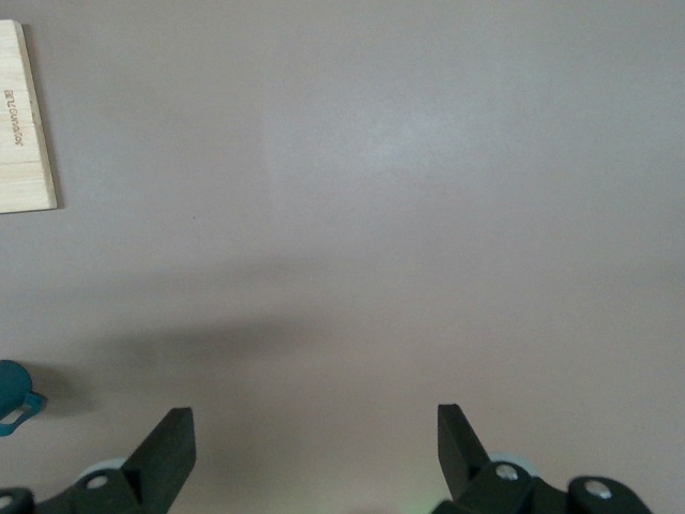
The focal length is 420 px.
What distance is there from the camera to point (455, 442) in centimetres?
12.8

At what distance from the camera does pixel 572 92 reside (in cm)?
57.9

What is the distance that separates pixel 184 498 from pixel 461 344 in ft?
1.626

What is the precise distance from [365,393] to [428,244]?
0.246 metres

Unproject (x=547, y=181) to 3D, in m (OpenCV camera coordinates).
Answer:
(0.293, -0.112, 0.597)

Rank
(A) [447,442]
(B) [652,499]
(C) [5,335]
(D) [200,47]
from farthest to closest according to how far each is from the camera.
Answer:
(B) [652,499]
(C) [5,335]
(D) [200,47]
(A) [447,442]

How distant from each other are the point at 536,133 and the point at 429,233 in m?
0.208

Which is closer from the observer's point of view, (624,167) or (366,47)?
(366,47)

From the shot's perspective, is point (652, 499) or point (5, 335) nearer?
point (5, 335)

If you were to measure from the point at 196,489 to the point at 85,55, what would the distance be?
651 millimetres

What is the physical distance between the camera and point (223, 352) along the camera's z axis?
61.4cm

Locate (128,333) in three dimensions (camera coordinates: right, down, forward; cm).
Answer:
(-31.7, 11.0, 60.4)

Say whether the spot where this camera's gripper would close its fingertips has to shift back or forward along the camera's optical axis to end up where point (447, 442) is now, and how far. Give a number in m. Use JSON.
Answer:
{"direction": "back", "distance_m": 0.018}

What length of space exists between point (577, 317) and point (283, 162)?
19.63 inches

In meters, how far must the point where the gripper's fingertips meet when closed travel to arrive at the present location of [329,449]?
0.537

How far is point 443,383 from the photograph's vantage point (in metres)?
0.636

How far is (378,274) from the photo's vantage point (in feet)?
1.991

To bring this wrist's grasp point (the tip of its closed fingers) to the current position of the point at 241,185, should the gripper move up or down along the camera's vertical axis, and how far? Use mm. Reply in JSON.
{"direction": "up", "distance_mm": 162}

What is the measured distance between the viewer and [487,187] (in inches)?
23.42

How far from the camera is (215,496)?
2.126 feet

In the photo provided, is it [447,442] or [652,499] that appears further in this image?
[652,499]

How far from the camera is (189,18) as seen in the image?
0.544 m

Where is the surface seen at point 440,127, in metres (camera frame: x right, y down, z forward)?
(0.134, -0.183, 0.580)

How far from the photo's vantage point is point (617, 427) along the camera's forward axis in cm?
66.1

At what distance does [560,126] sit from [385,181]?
261 millimetres

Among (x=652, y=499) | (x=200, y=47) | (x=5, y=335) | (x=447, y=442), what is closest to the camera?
(x=447, y=442)

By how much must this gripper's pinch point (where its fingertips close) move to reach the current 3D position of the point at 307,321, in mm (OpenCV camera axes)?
(-44, 33, 449)
